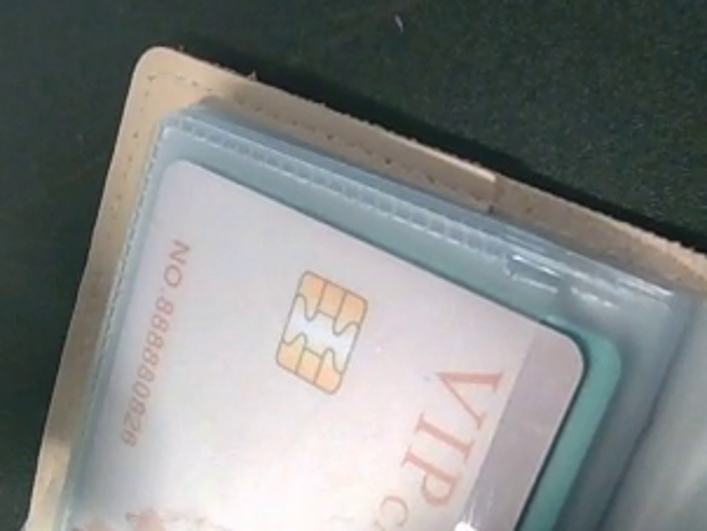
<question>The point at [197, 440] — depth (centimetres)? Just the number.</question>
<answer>10.7</answer>
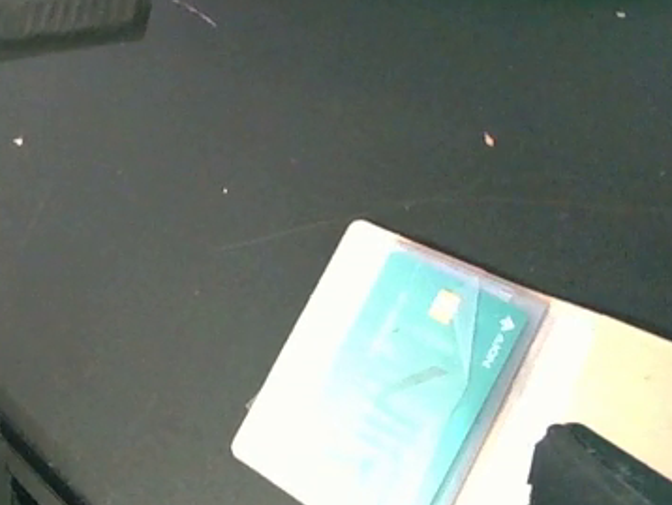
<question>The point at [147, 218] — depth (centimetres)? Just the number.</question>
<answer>35.0</answer>
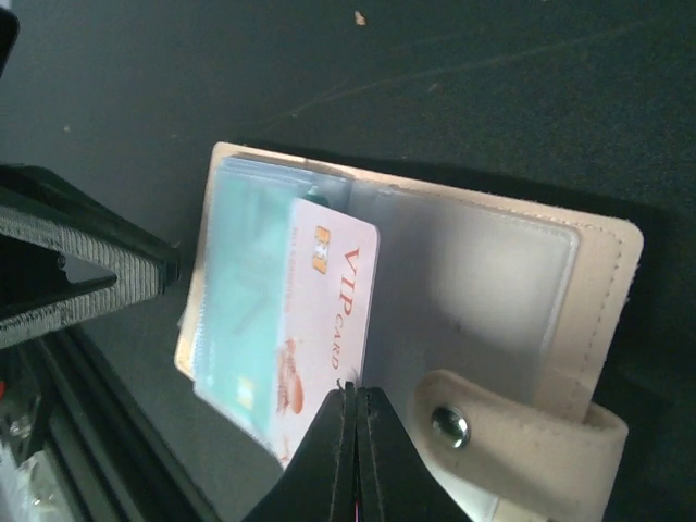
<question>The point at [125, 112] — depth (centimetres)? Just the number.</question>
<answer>25.7</answer>
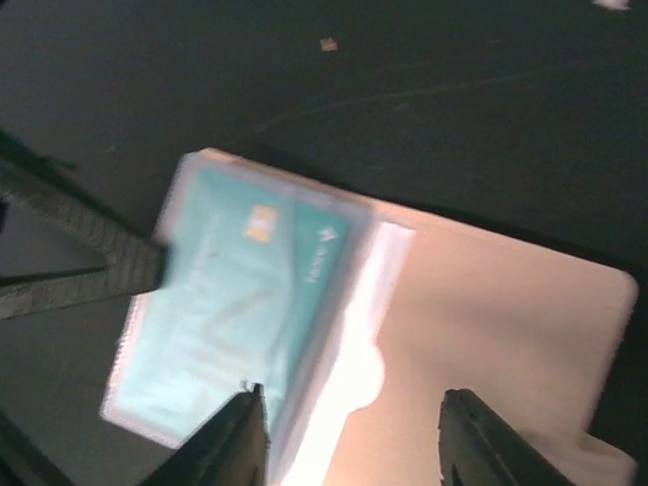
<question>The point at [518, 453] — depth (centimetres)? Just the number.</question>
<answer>6.5</answer>
